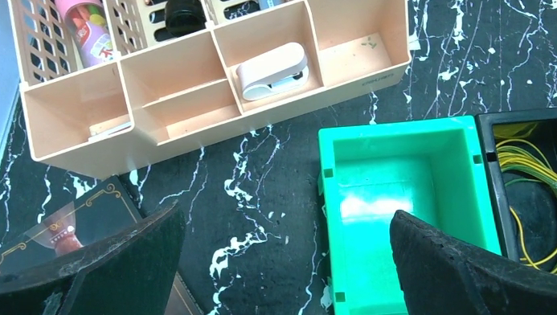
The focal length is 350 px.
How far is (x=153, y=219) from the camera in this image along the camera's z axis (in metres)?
0.13

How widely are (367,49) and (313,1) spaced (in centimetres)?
10.1

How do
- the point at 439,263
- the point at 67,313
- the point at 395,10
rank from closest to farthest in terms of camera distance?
the point at 67,313 < the point at 439,263 < the point at 395,10

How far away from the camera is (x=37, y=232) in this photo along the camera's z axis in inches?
13.34

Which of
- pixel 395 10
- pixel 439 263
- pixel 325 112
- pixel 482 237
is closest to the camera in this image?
pixel 439 263

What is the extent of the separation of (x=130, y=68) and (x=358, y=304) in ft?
0.94

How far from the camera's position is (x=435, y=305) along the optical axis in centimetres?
9.9

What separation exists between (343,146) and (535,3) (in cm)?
28.0

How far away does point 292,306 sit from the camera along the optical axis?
31.2 cm

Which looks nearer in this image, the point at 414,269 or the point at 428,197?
the point at 414,269

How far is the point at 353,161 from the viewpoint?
1.084ft

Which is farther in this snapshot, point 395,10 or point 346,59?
point 346,59

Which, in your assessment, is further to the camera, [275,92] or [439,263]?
[275,92]

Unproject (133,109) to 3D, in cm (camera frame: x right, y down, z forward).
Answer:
(-11.5, -3.8, 28.2)

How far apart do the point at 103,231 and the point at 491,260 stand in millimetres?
339

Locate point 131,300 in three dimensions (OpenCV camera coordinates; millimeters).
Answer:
(-43, 42, 101)

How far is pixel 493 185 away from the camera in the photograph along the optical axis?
24.6 centimetres

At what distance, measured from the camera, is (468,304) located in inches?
3.17

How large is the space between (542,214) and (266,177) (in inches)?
10.30

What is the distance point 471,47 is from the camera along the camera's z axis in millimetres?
358

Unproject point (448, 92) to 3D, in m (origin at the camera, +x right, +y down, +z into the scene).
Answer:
(0.173, -0.066, 0.348)

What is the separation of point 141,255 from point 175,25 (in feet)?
0.99

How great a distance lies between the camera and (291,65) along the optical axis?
300mm
